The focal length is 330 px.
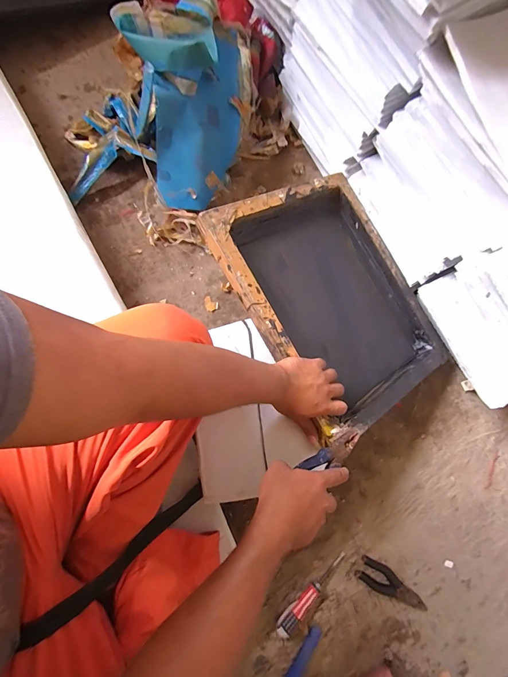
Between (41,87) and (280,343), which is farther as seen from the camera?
(41,87)

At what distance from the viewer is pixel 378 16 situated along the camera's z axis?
19.26 inches

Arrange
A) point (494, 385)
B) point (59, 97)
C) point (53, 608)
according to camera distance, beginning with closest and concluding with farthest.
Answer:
point (53, 608) → point (494, 385) → point (59, 97)

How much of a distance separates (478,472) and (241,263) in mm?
643

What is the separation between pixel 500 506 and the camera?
0.67 meters

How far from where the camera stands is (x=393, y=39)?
486mm

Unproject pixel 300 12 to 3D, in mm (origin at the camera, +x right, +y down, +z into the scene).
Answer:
(80, -569, 577)

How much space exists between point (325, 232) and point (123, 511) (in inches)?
23.58

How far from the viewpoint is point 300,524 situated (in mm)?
403

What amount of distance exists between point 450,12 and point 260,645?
3.328 ft

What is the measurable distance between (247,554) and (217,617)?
6.0cm

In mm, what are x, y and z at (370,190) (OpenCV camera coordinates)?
(235, -300, 671)

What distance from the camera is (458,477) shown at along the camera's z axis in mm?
682

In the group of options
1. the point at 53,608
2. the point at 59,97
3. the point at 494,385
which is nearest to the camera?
the point at 53,608

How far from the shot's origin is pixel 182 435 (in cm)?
44.5

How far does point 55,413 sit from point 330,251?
58.1 cm

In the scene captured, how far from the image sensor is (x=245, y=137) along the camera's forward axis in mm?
692

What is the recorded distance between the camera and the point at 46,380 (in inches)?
8.23

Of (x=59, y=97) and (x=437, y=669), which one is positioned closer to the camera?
(x=437, y=669)

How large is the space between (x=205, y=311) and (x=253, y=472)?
1.103ft

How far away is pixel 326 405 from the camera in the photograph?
510 millimetres

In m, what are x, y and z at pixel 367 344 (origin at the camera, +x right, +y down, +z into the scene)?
(0.225, 0.012, 0.655)
